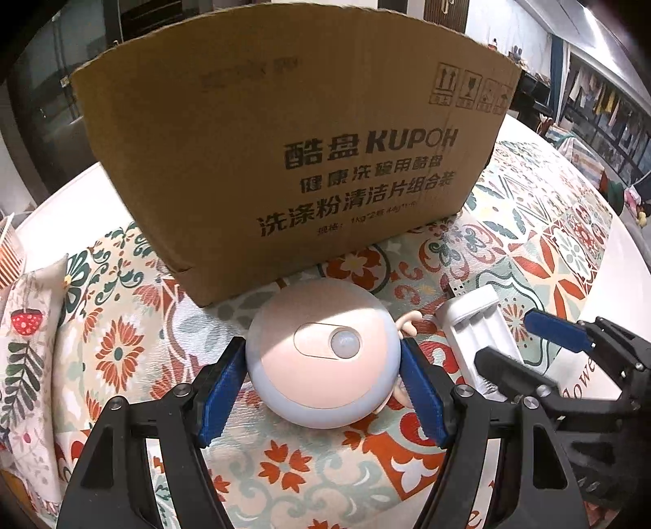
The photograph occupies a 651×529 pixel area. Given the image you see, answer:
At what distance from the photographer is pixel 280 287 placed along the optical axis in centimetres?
15.9

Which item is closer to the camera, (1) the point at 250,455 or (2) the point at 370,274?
(1) the point at 250,455

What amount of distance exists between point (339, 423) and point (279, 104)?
124 mm

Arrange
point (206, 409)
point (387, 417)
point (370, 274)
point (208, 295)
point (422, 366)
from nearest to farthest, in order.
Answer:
point (206, 409) < point (422, 366) < point (387, 417) < point (208, 295) < point (370, 274)

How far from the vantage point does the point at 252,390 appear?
125mm

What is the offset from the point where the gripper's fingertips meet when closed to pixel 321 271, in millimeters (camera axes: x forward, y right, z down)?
(36, -1, -38)

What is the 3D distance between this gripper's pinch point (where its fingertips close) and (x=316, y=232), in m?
0.06

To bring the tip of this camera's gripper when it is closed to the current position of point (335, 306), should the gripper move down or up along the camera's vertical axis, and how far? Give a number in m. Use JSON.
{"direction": "up", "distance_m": 0.022}

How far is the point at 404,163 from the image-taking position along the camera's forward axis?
0.12 m

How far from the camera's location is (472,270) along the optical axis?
6.73 inches

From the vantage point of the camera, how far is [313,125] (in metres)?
0.08

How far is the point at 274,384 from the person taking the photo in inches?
3.68

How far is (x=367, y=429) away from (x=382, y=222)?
0.411 ft

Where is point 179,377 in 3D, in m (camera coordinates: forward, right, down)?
(0.125, -0.087, 0.062)

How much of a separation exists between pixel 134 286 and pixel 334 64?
0.20 meters

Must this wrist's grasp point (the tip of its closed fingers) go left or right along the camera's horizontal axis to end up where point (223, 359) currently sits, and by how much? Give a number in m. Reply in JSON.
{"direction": "left", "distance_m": 0.041}

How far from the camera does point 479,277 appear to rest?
168mm

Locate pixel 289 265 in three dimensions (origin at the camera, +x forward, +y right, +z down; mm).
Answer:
(152, -20, -7)

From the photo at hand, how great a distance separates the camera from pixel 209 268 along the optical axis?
0.391 ft

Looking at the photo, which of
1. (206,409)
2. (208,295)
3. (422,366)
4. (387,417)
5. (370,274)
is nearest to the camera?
(206,409)

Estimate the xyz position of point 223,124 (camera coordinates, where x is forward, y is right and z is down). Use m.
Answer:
(0.066, -0.032, -0.049)

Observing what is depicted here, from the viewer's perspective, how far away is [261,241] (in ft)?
0.40

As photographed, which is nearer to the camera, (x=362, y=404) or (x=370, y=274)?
(x=362, y=404)

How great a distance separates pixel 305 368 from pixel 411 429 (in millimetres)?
75

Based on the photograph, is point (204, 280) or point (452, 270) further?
point (452, 270)

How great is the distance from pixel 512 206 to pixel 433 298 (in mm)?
188

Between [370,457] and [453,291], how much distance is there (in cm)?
12.1
